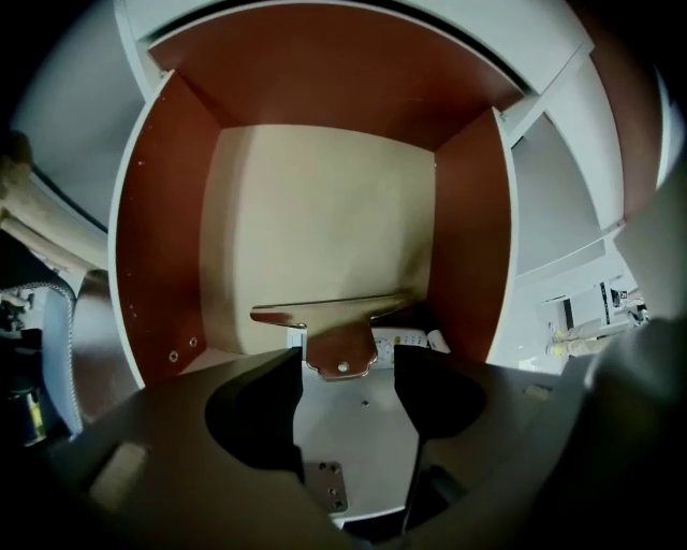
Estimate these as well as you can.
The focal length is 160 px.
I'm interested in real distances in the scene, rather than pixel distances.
how far apart the point at <354, 292> and the point at <397, 371>
Estimated: 8.2 cm.
Of the point at <397, 371> and the point at <330, 249>, which sits deeper in the scene?
The more distant is the point at <330, 249>.
What's the spatial distance between the point at <232, 214> and the point at <374, 270>?
Looks like 14.5 cm.
i need the depth for the point at <232, 214>
Around 12.9 cm.
Tell me the distance from the viewpoint to the point at <239, 205>.
That's 12.9 cm.
What is the depth value of the point at <374, 270>?
The point at <374, 270> sits about 15.3 cm away.
what is distance between the point at <354, 294> and the point at <239, 205>
approx 13.7 cm
